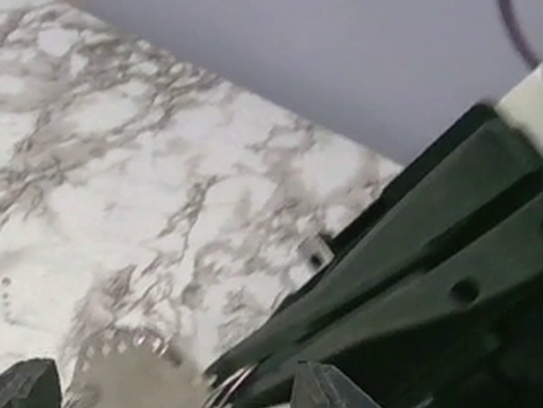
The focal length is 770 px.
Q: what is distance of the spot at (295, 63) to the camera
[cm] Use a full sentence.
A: The distance from the camera to the spot at (295, 63) is 83.2 cm.
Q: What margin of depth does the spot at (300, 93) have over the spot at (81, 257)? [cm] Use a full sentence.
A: Behind the spot at (81, 257), at a greater camera distance, sits the spot at (300, 93), by 25.8 cm.
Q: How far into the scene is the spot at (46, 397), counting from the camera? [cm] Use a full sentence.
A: The spot at (46, 397) sits 13.1 cm from the camera.
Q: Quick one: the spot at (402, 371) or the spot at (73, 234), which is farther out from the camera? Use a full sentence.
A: Ranking the spot at (73, 234) and the spot at (402, 371) by depth, the farther comes out as the spot at (73, 234).
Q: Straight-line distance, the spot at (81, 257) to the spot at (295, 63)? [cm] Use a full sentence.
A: The spot at (81, 257) and the spot at (295, 63) are 35.2 cm apart.
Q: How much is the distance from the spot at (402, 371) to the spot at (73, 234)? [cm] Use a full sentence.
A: The spot at (402, 371) and the spot at (73, 234) are 39.2 cm apart.
